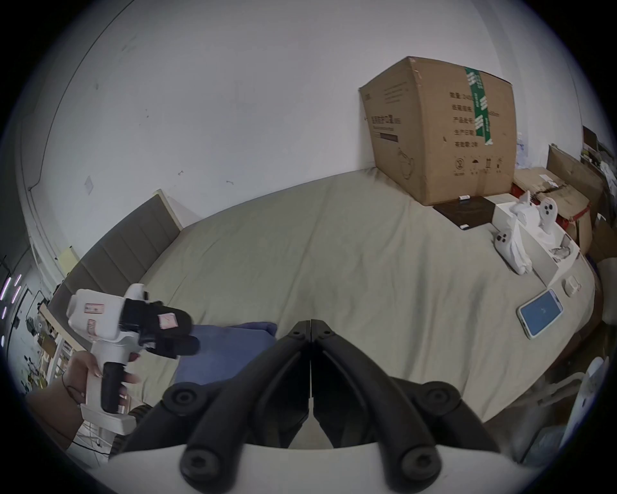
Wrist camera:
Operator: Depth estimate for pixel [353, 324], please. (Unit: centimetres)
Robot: 30.5cm
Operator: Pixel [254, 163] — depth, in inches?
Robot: 40.1in
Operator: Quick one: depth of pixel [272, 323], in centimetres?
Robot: 34.7cm
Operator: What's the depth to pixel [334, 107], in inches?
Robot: 32.4in
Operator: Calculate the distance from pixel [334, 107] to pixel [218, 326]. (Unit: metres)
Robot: 1.132m
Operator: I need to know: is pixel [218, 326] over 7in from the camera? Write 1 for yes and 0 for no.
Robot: 1
